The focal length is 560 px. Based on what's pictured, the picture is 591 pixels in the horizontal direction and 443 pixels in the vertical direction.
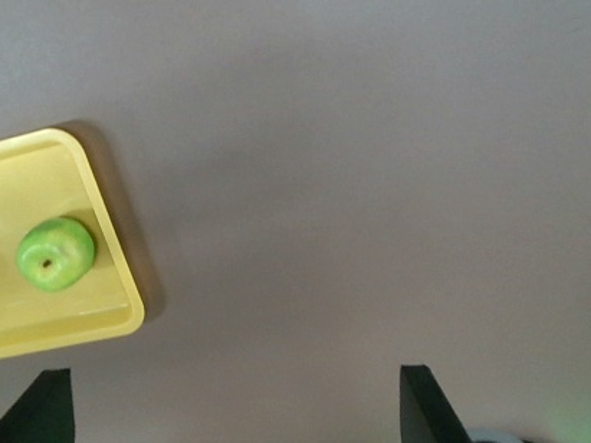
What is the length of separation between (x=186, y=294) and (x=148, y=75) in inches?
10.66

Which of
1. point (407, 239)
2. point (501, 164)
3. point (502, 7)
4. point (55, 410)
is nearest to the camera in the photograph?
point (55, 410)

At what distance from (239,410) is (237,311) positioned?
0.154m

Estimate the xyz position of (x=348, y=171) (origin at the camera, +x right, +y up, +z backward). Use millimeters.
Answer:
(58, 56, -617)

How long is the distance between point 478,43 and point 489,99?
0.196 feet

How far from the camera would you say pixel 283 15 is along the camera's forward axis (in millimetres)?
553

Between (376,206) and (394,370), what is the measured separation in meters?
0.223

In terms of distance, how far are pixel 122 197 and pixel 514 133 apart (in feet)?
1.449

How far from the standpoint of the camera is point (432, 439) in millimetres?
122

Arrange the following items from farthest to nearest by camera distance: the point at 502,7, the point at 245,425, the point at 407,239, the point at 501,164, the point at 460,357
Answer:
the point at 245,425 > the point at 460,357 > the point at 407,239 > the point at 501,164 > the point at 502,7

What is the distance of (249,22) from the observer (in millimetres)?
558

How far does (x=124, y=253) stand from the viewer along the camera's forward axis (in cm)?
65.7

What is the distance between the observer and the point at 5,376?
76.9 cm

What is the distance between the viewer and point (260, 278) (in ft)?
2.225

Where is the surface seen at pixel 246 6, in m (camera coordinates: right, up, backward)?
(-0.050, 0.220, -0.552)

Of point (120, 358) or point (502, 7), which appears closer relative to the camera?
point (502, 7)

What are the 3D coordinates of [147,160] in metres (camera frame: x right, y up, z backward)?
(-0.169, 0.070, -0.626)

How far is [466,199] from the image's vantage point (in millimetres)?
620

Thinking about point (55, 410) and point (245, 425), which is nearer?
point (55, 410)

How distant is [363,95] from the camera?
58.1 centimetres

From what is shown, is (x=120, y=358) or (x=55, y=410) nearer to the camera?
(x=55, y=410)

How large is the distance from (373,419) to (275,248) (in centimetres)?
27.4

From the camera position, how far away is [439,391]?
13.7 centimetres
